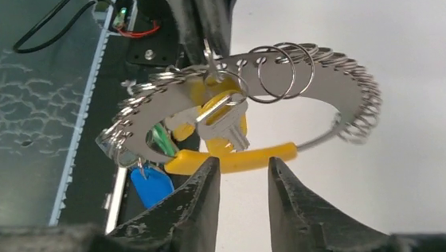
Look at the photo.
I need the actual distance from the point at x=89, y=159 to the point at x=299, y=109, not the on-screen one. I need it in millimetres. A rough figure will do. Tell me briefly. Somewhere around 286 mm.
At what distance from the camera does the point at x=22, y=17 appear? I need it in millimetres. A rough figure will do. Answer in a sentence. The camera is 541 mm from the point at x=22, y=17.
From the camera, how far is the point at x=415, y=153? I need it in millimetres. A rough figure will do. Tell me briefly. 438 mm or so.
